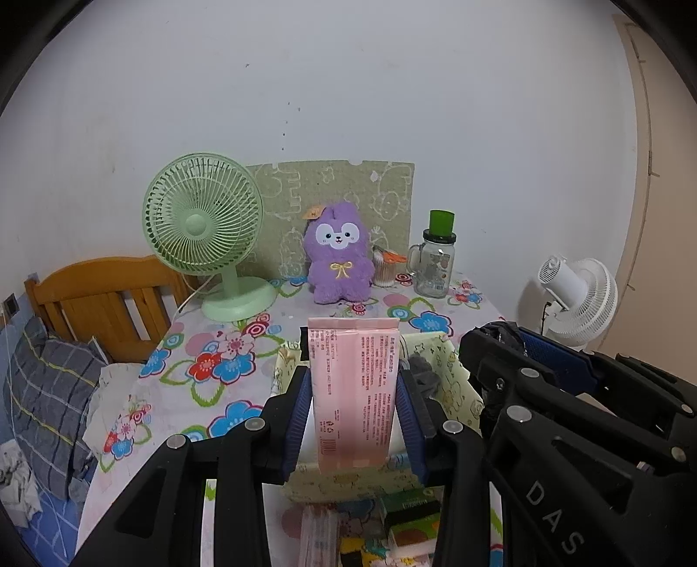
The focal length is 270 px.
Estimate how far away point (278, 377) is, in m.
0.25
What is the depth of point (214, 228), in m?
0.37
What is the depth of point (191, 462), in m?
0.06
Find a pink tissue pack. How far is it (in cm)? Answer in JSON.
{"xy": [354, 355], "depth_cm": 11.0}
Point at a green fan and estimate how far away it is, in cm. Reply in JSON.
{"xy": [201, 205], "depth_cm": 34.8}
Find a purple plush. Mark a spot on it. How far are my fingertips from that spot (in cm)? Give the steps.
Where the fingertips would meet: at (350, 374), depth ≈ 13.1 cm
Purple plush: at (335, 240), depth ≈ 54.0 cm
Ahead = object depth - fingertip depth = 54.0 - 13.1 = 40.9 cm
Right of the fingertips ≈ -3.3 cm
Down from the fingertips ≈ -16.6 cm
Total distance = sqrt(ahead^2 + right^2 + down^2) = sqrt(40.9^2 + (-3.3)^2 + (-16.6)^2) = 44.3 cm
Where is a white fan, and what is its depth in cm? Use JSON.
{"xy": [567, 280], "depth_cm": 57.4}
